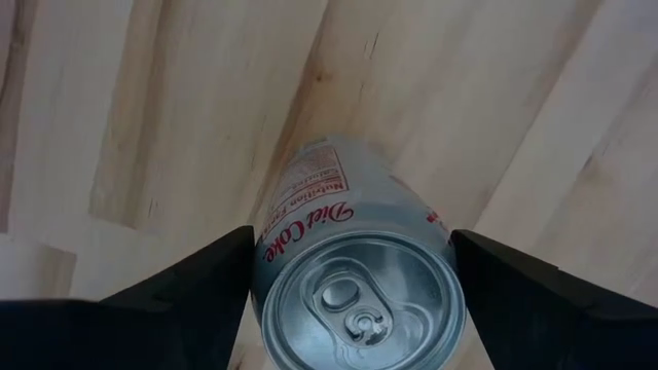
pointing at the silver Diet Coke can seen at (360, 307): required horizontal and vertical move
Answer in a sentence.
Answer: Pointing the fingers straight at the silver Diet Coke can seen at (360, 307) calls for a shift of 0.2 cm to the left and 0.7 cm down.
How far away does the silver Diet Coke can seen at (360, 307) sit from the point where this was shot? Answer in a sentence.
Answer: The silver Diet Coke can seen at (360, 307) sits 9.1 cm from the camera.
